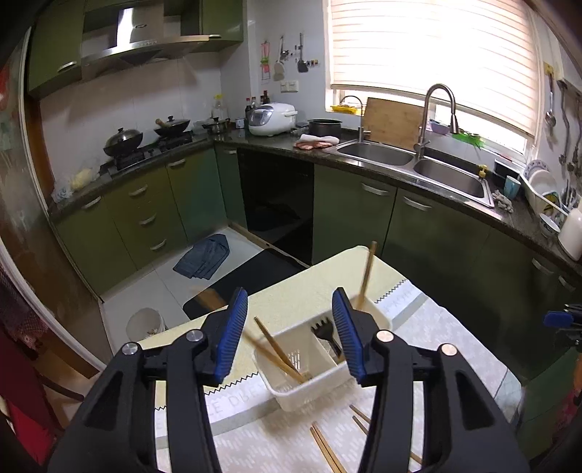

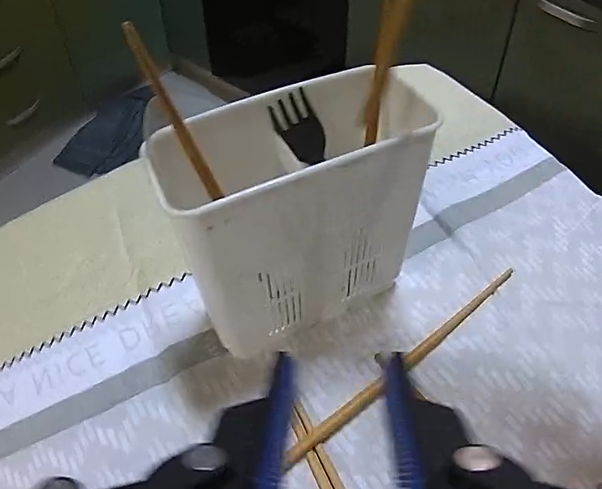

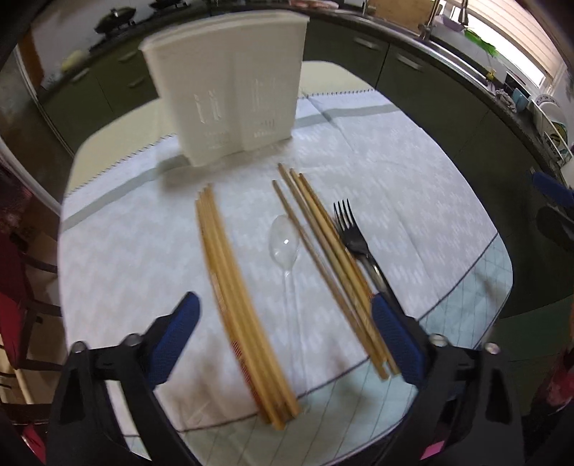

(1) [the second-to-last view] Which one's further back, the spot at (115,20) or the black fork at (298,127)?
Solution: The spot at (115,20)
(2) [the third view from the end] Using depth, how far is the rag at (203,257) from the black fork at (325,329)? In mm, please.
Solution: Approx. 1538 mm
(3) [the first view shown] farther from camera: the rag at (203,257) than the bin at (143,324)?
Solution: Yes
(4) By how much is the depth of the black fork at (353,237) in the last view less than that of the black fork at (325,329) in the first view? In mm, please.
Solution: 41 mm
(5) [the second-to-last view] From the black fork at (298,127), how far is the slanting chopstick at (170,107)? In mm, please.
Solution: Approx. 79 mm
